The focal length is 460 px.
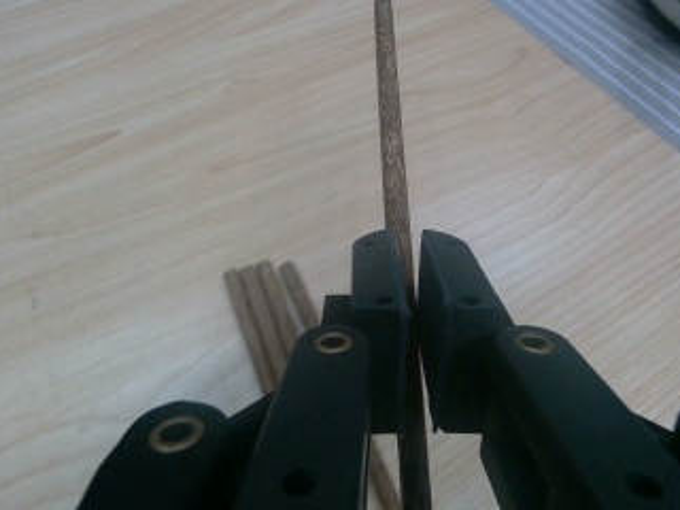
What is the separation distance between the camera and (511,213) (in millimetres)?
227

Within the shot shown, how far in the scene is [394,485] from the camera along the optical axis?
16.4 cm

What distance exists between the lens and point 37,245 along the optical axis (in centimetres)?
22.8

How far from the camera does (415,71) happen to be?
28.6 cm

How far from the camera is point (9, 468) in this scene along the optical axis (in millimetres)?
176

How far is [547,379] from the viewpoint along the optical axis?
6.2 cm

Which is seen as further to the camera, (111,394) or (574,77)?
(574,77)

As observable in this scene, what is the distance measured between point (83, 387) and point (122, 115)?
16.0 cm

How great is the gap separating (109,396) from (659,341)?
0.230 m

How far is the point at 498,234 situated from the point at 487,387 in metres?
0.156

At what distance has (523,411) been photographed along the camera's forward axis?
61mm

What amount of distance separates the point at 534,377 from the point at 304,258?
0.532ft

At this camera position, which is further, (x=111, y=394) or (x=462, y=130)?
(x=462, y=130)

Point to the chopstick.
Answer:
(396, 160)

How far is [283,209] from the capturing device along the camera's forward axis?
0.767 feet

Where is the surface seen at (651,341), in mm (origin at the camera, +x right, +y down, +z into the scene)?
(133, 37, 189)

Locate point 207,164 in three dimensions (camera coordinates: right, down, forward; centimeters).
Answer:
(-7.1, -4.9, 25.1)

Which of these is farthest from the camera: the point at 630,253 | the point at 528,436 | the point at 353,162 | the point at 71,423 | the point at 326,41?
the point at 326,41
